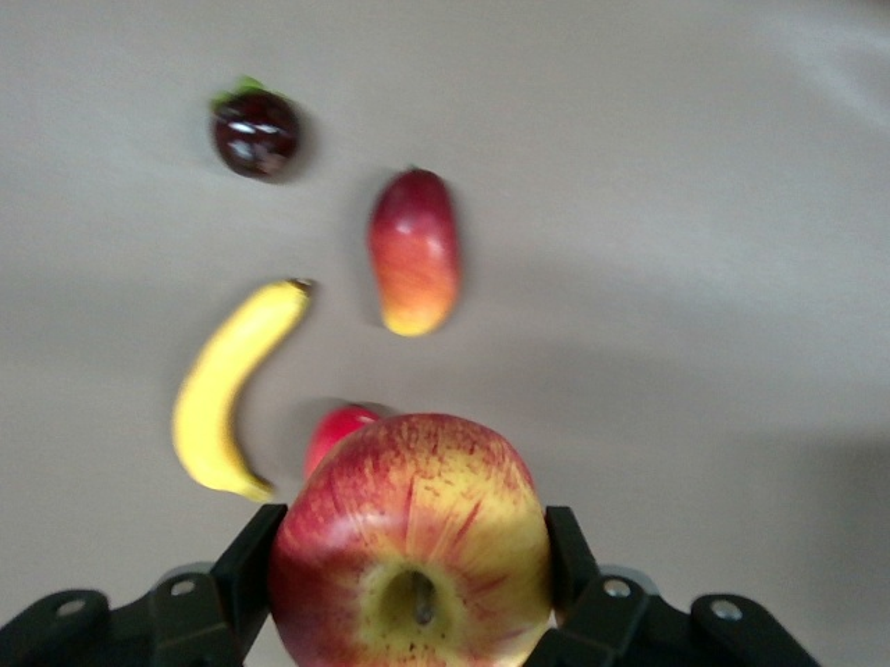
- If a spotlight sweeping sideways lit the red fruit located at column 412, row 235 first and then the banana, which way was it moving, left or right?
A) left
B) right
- A) left
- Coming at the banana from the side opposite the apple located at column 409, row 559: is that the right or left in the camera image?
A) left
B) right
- A) left
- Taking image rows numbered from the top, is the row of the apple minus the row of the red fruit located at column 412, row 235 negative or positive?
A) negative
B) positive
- B) positive
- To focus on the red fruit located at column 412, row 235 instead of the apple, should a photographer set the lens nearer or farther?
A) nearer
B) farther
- B) farther
